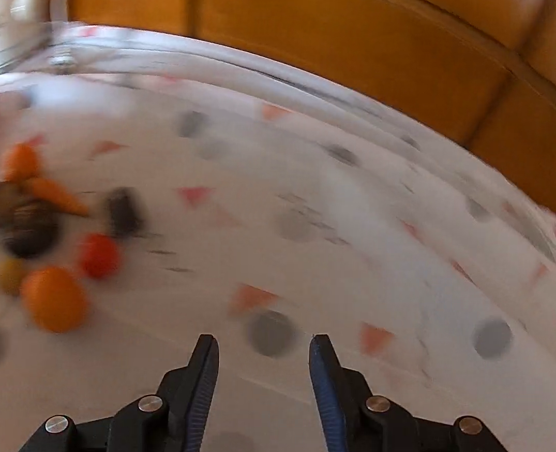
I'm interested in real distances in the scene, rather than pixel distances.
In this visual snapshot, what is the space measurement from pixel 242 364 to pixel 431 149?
0.313 m

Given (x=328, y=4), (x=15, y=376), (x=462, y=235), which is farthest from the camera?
(x=328, y=4)

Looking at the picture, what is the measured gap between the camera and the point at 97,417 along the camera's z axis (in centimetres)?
12.9

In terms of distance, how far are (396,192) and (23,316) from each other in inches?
11.99

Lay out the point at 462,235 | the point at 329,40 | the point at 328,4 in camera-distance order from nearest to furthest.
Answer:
the point at 462,235 < the point at 328,4 < the point at 329,40

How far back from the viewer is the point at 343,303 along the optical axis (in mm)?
209

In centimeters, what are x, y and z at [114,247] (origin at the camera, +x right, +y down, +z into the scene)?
(-10.1, 1.1, 17.9)

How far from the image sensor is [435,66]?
0.293 metres

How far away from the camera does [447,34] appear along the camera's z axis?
10.30 inches

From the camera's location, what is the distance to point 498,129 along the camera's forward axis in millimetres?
304

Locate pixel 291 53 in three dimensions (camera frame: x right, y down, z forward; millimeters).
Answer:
(18, -214, 352)

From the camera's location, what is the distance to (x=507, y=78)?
0.259m

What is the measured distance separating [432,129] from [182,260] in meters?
0.324

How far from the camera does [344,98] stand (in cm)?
34.9

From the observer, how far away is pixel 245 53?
1.171 feet

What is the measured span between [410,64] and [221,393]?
363 mm

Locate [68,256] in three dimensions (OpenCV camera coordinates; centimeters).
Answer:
(-14.4, 1.7, 18.5)

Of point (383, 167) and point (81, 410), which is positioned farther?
point (383, 167)

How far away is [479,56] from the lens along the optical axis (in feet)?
0.855

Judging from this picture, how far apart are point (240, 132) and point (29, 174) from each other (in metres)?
0.187

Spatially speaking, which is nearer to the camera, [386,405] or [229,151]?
[386,405]

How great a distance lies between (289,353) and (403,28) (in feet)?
1.106

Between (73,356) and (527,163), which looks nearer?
(73,356)
